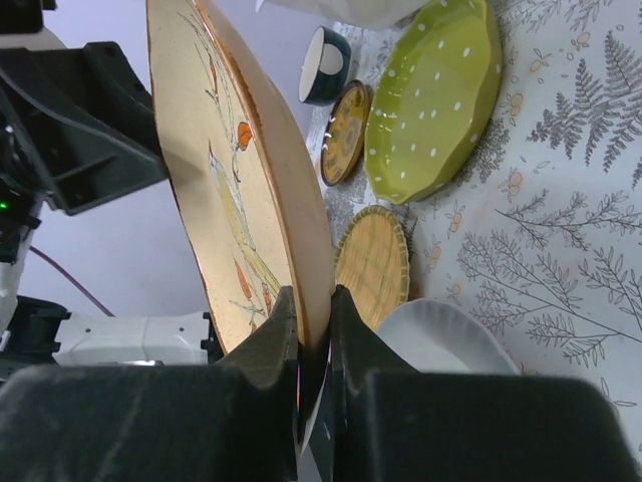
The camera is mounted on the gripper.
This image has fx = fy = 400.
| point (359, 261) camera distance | 17.9 in |
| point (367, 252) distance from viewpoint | 17.3 in |
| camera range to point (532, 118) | 10.4 in |
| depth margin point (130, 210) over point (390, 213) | 15.8 in |
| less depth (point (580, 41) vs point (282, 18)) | Point (580, 41) |
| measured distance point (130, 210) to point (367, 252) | 21.9 in |
